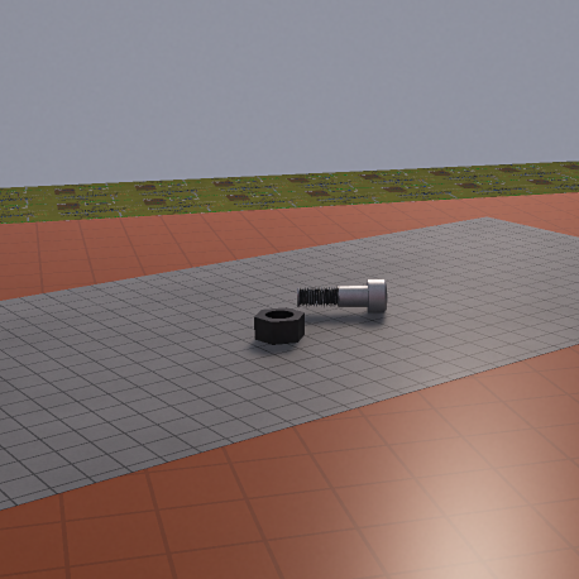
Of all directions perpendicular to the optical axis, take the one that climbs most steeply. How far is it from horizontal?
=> 75 degrees.
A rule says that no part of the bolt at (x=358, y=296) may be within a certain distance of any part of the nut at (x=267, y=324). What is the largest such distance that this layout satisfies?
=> 2cm.
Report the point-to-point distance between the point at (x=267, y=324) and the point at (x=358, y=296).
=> 6cm.
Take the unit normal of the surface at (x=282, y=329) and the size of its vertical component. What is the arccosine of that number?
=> 90 degrees.
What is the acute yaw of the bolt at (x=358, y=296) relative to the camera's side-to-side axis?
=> 0 degrees.
